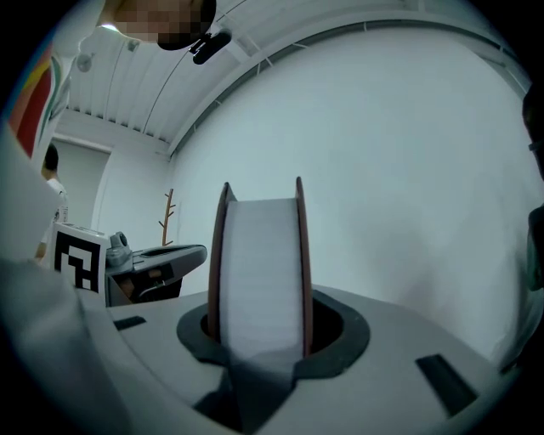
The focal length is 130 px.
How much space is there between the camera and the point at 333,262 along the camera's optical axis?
42.1cm

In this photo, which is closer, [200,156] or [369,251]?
[369,251]

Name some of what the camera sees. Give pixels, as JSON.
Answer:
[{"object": "upright book", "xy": [259, 256]}]

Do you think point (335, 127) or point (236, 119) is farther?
point (236, 119)

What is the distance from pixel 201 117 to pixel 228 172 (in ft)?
4.897

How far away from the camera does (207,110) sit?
53.87 inches

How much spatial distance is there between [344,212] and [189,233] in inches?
48.37

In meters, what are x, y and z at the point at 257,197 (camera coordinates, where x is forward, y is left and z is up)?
(0.675, 0.084, 0.106)

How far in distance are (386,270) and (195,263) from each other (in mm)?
506

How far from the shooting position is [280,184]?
0.608 meters

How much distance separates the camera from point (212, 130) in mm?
1172

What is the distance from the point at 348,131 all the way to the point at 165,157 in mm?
2737

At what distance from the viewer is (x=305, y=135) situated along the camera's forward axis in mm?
559

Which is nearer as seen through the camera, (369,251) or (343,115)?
(369,251)

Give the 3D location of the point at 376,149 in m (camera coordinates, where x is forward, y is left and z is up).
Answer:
(0.377, -0.390, 0.257)

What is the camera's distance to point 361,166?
0.407 m

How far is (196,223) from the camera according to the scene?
1015 millimetres

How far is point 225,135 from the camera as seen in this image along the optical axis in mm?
988
